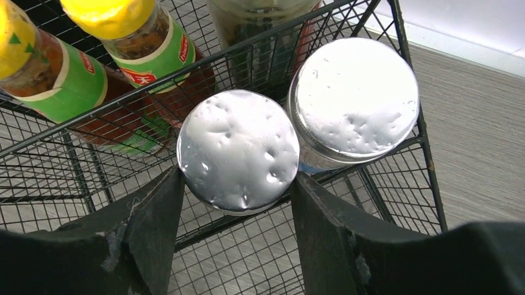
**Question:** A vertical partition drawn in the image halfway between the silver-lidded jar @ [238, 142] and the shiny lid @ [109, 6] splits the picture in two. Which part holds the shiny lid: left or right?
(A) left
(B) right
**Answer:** (A) left

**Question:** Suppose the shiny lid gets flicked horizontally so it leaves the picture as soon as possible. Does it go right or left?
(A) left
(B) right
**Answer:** (A) left

